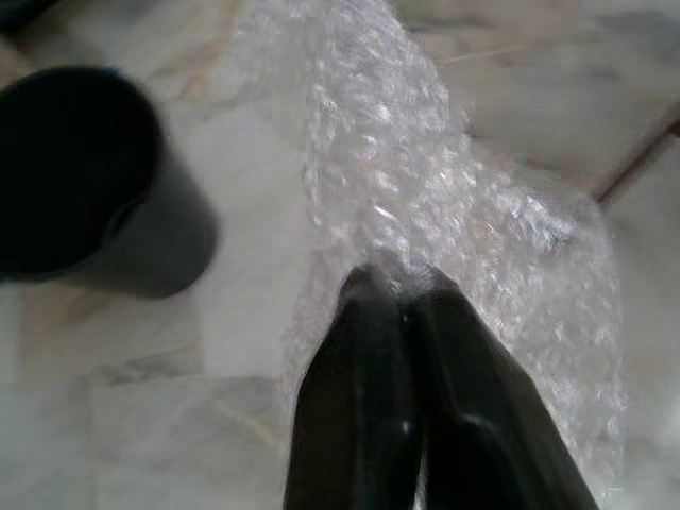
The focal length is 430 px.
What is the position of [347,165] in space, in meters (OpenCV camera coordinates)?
(0.003, -0.024, 0.115)

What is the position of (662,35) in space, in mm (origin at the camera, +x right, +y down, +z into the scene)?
(633, -422, 821)

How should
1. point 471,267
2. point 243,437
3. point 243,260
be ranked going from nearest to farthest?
point 471,267 → point 243,437 → point 243,260

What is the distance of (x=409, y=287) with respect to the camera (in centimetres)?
8.1

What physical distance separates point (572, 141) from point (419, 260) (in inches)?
32.99

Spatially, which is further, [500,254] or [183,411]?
[183,411]

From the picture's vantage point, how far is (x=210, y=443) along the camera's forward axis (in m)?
0.67

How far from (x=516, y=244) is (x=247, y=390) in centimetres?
63.6

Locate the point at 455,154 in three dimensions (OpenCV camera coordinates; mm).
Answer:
(34, -28, 122)

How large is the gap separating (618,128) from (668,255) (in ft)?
0.82

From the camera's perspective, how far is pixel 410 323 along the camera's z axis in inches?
2.75

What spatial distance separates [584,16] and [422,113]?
958mm

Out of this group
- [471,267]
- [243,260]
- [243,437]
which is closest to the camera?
[471,267]

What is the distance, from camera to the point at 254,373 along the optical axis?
0.69m

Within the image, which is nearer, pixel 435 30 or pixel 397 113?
pixel 397 113

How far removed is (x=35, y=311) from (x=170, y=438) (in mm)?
368

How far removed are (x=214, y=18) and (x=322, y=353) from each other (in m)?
1.03

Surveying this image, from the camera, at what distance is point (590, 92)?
2.642 feet

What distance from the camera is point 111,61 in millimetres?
910

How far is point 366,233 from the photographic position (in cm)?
10.3

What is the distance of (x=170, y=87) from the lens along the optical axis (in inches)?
34.46

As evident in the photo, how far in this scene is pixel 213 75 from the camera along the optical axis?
87.4cm

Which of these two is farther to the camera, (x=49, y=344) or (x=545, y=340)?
(x=49, y=344)
